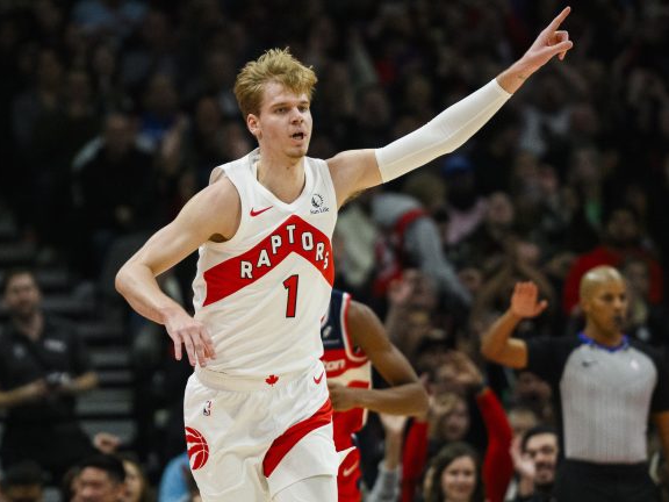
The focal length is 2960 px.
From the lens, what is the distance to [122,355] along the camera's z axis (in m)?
27.2

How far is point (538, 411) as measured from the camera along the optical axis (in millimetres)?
21807

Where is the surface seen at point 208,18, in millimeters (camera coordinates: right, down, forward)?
(-1289, -2382, 30294)

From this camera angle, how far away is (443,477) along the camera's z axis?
18.3 metres

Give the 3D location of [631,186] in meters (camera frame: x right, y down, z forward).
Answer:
(2.77, -0.60, 27.67)

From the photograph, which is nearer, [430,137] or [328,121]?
[430,137]

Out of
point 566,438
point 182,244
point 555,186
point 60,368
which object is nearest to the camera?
point 182,244

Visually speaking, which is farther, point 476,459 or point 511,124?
point 511,124

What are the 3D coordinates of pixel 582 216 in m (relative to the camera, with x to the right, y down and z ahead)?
(2.25, -0.31, 26.94)

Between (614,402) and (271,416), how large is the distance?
5109 millimetres

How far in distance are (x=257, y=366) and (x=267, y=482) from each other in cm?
49

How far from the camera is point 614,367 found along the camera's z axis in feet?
55.8

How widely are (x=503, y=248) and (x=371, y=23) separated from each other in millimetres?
7687

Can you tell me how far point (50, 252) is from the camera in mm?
28778

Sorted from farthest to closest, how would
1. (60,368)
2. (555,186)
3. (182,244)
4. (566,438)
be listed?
1. (555,186)
2. (60,368)
3. (566,438)
4. (182,244)

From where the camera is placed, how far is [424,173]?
2734 cm

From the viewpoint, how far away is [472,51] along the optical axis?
104ft

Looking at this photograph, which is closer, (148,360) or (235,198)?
(235,198)

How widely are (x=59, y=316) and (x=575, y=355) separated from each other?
440 inches

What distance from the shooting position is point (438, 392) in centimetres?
2069

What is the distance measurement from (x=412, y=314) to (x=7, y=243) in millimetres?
7539

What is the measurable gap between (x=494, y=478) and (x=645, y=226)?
10.2 m

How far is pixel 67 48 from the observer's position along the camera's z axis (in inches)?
1160
